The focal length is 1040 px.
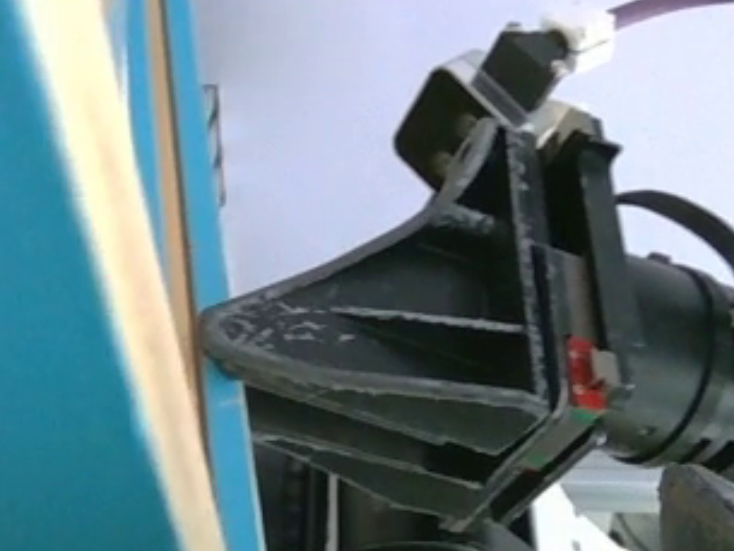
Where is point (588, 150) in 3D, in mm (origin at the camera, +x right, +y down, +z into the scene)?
(61, -34, 289)

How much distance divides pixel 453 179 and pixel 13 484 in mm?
236

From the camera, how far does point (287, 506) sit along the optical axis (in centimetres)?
36.5

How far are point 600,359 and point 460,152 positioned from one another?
8.4 cm

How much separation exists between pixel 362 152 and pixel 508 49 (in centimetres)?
32.4

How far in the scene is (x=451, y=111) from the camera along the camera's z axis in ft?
1.14

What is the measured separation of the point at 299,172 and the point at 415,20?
12.0cm

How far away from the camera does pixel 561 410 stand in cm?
23.5

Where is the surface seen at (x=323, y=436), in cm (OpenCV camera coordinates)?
(-1.0, 3.9, 24.7)

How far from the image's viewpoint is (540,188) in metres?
0.29

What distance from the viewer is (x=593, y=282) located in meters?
0.26

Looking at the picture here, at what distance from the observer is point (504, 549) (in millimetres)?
345

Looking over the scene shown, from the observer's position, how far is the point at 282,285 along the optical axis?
24.7 cm

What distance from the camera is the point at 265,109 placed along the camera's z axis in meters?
0.64

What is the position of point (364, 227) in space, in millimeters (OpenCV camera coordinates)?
(-2, -31, 686)

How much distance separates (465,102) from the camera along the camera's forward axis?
1.120 feet

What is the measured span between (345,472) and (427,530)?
8.4 cm
